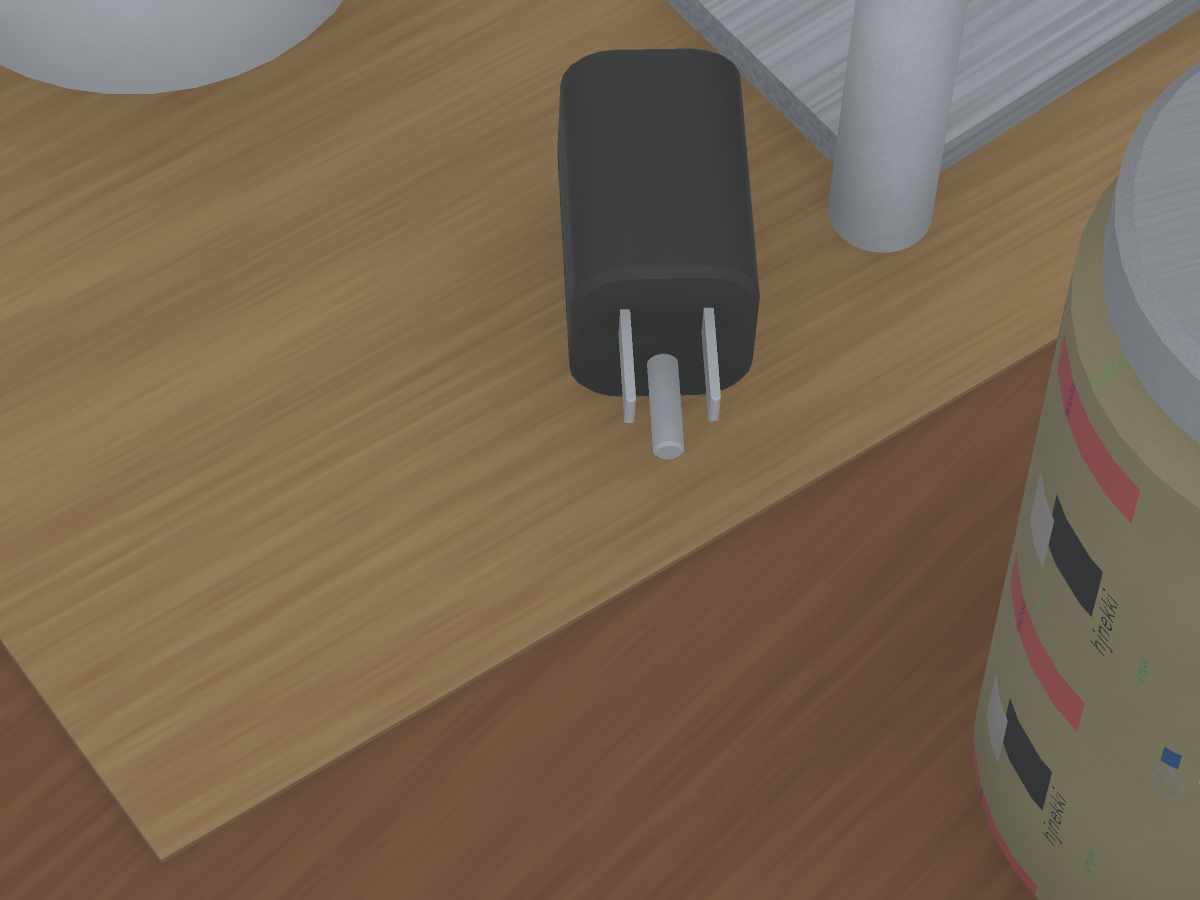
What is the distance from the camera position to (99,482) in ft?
2.108

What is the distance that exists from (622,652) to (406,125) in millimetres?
105

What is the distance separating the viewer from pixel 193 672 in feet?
2.048

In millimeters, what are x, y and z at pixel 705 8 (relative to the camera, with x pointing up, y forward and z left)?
(73, 690, -17)

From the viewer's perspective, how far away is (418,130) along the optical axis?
0.683 meters

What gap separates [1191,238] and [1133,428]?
0.97 inches

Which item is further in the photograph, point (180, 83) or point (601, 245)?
point (180, 83)

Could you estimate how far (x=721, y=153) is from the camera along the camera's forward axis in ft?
2.103

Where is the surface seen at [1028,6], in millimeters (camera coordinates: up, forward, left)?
(73, 693, -71)

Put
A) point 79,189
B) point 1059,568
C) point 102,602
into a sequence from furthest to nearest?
point 79,189 → point 102,602 → point 1059,568

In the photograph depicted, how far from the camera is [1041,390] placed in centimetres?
66.0

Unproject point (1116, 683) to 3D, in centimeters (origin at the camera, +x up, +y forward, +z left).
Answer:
(-3.1, 54.7, -6.8)

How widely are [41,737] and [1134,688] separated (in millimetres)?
169

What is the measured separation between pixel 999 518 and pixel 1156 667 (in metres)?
0.110

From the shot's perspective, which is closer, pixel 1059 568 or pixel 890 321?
pixel 1059 568

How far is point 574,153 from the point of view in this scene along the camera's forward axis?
644mm

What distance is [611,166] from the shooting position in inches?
25.12

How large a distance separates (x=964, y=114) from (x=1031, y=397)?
51mm

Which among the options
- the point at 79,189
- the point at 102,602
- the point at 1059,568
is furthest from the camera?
the point at 79,189

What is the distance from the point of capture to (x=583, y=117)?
64.6 centimetres

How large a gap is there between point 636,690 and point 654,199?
0.075 metres

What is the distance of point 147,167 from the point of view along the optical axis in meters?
0.677
